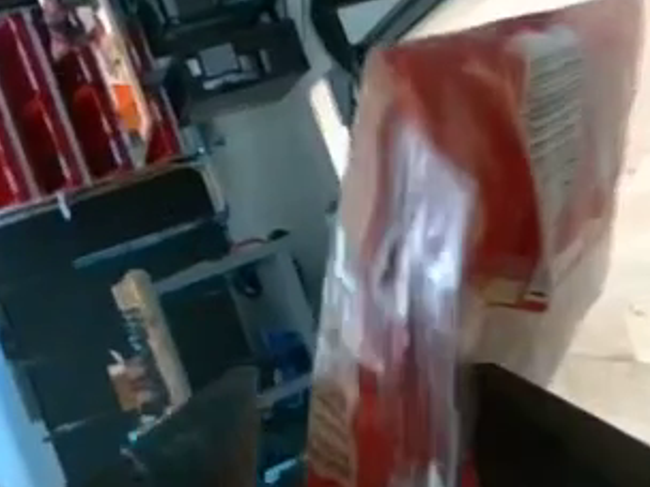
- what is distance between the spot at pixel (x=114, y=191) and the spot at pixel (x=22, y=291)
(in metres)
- 0.84m
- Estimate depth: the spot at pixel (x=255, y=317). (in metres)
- 3.39m
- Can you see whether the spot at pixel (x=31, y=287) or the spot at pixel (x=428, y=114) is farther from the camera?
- the spot at pixel (x=31, y=287)
